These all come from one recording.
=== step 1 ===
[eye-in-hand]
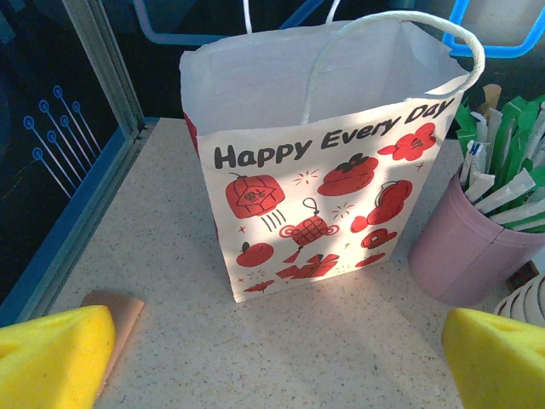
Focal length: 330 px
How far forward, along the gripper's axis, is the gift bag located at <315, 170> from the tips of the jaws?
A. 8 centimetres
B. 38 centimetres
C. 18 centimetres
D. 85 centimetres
C.
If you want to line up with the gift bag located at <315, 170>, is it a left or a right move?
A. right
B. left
A.
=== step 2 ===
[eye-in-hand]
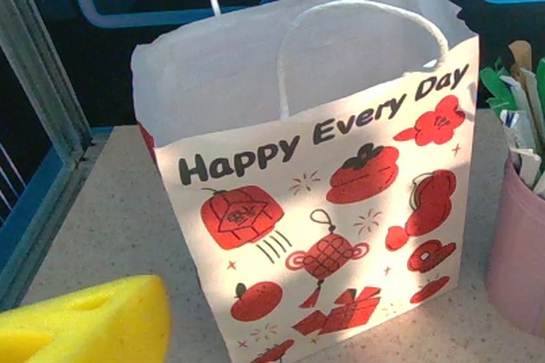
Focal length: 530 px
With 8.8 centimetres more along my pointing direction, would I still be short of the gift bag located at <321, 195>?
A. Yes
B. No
A.
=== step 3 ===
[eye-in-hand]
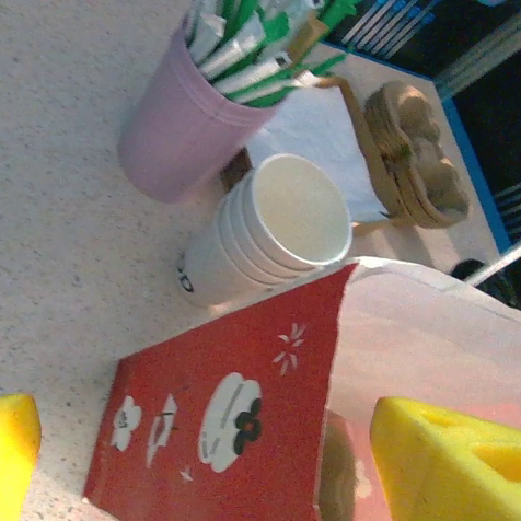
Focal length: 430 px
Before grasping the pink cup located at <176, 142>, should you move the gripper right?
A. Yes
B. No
B.
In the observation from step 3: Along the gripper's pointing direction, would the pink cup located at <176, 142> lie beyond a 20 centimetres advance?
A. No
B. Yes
B.
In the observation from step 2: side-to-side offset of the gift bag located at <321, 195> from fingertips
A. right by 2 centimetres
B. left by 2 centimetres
B.
